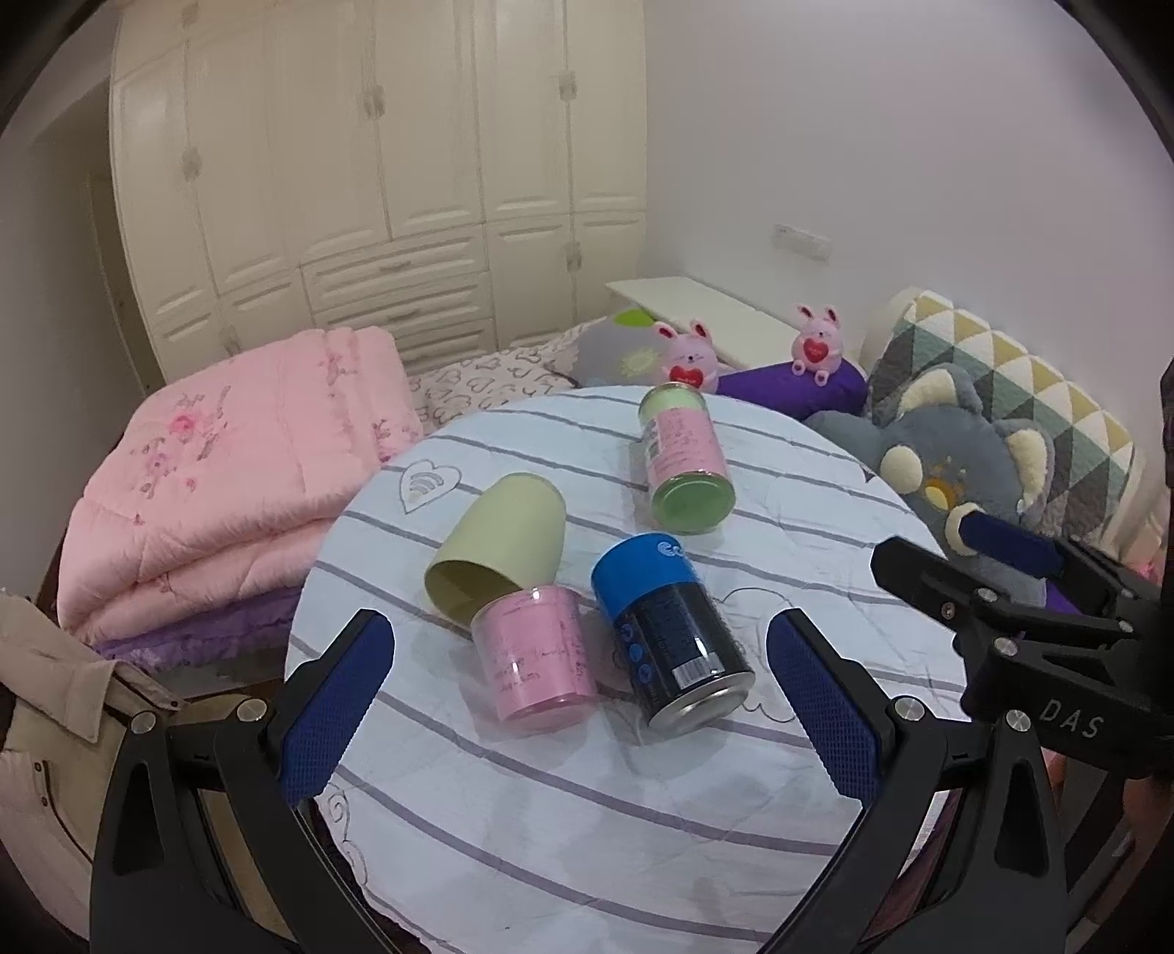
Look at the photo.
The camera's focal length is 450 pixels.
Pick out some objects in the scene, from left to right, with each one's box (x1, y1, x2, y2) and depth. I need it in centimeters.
1. light green cup: [424, 473, 566, 627]; 27.3 cm
2. pink cylindrical container: [471, 585, 597, 728]; 22.5 cm
3. black and blue can: [592, 534, 755, 735]; 20.8 cm
4. pink and green can: [638, 382, 736, 534]; 32.9 cm
5. pink rabbit toy: [655, 321, 721, 393]; 71.6 cm
6. purple pillow: [716, 361, 867, 421]; 81.8 cm
7. pink rabbit toy: [792, 305, 843, 387]; 82.4 cm

